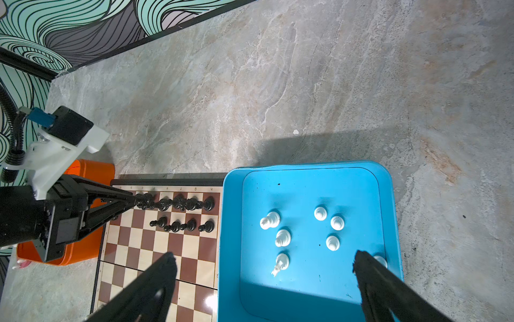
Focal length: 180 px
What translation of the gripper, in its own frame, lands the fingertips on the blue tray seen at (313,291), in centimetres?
right 6.2 centimetres; down 15.0 centimetres; forward 6.9 centimetres
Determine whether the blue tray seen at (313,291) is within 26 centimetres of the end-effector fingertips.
yes
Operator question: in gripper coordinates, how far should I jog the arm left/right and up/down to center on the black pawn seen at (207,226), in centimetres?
left 8.0 centimetres; down 11.6 centimetres
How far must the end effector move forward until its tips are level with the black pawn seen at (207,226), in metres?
0.136 metres
